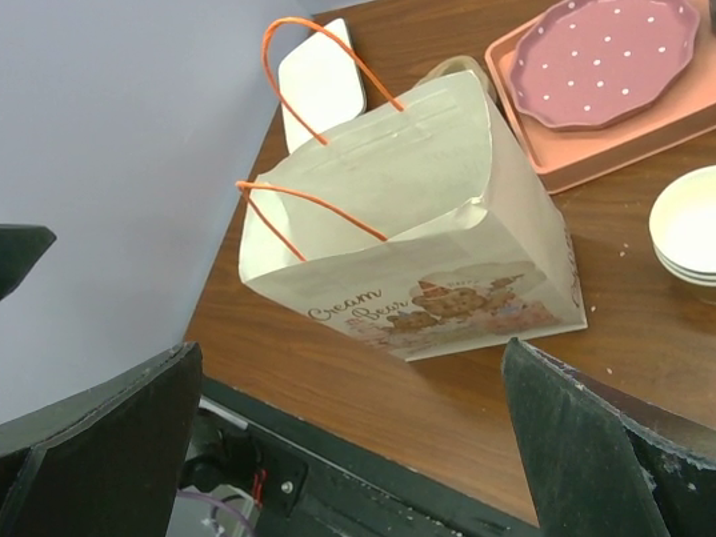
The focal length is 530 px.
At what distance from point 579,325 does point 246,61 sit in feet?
2.438

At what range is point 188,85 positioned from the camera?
88.0cm

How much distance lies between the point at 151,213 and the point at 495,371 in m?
0.605

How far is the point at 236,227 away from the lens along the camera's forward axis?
0.932m

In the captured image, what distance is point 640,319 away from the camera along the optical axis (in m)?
0.502

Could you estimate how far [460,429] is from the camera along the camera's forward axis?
22.10 inches

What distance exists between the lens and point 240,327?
0.823 m

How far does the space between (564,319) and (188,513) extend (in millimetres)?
582

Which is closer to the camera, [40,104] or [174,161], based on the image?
[40,104]

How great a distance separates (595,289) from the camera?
53.7 cm

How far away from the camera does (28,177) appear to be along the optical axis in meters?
0.716

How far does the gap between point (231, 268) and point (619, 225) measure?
1.960 ft

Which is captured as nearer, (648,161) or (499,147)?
(499,147)

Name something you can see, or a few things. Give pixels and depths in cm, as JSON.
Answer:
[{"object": "bag", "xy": [412, 248], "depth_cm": 37.1}]

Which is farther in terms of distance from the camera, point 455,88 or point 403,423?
point 403,423

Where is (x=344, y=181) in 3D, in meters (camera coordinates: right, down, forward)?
(-0.013, -0.080, 0.493)

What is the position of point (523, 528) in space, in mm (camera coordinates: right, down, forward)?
(159, 250, 492)

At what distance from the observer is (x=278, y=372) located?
2.440 feet
